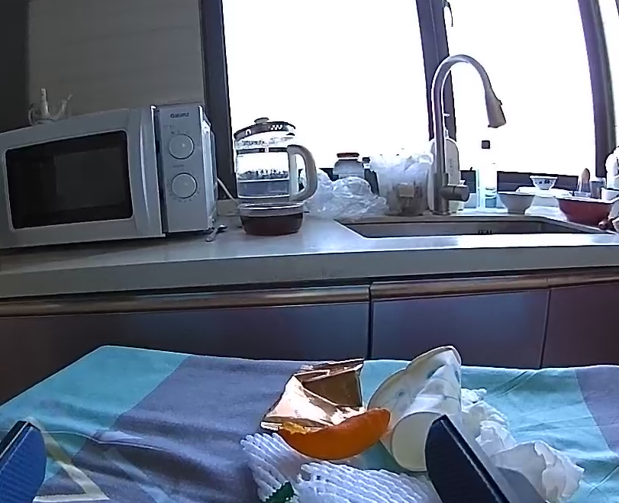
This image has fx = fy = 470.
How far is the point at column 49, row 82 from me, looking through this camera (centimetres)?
110.3 cm

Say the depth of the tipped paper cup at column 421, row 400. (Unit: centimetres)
30.7 cm

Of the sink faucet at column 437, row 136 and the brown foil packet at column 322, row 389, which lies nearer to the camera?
the brown foil packet

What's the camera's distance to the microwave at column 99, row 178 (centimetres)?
81.0 cm

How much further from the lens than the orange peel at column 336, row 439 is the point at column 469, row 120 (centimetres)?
98.8 cm

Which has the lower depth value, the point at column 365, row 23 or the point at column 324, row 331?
the point at column 324, row 331

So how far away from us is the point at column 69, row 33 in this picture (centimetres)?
109.0 cm

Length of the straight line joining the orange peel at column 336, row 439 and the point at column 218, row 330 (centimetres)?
42.5 cm

